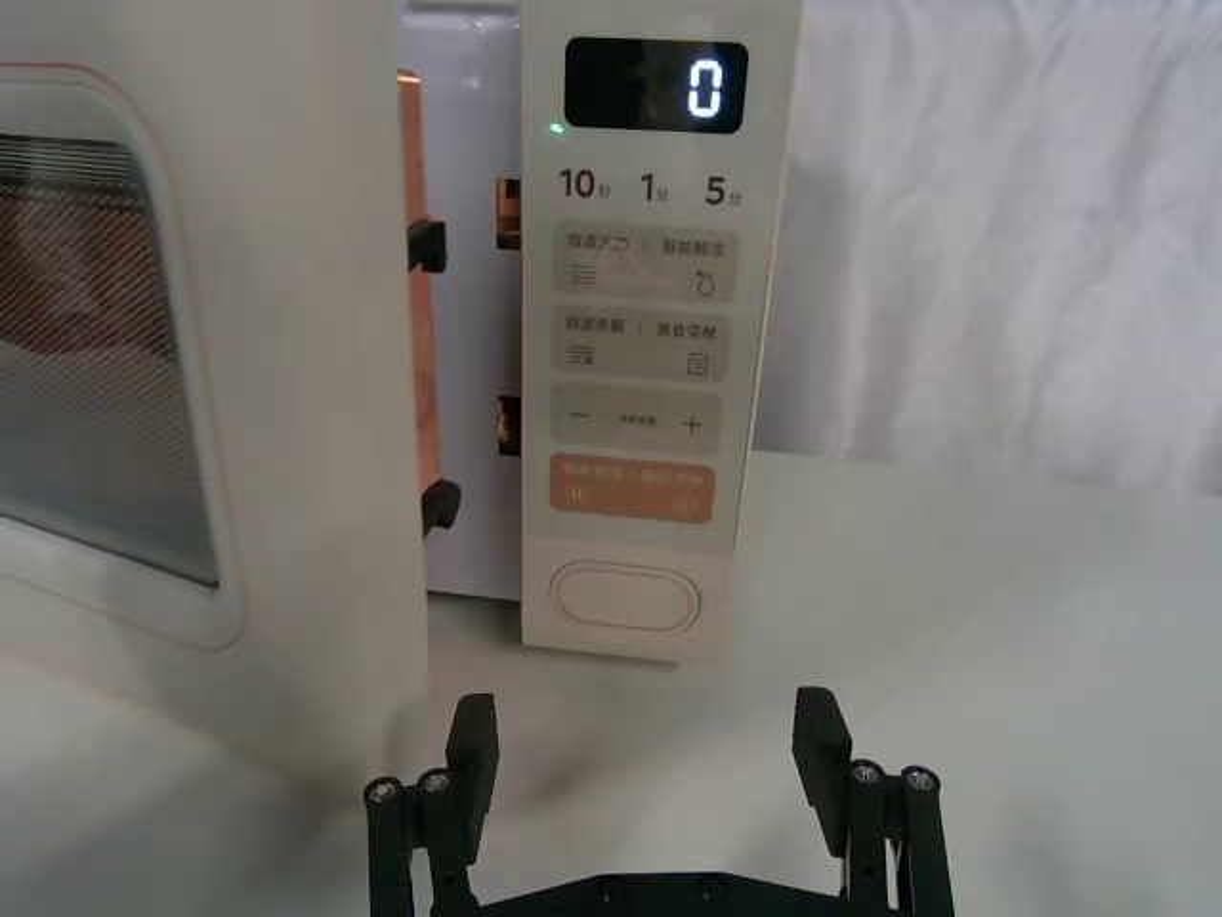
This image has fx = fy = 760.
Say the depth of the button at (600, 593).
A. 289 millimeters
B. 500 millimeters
A. 289 millimeters
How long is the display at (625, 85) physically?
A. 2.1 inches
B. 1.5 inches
A. 2.1 inches
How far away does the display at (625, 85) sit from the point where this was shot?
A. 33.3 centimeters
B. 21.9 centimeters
B. 21.9 centimeters
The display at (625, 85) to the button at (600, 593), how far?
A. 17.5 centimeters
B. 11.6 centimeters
A. 17.5 centimeters
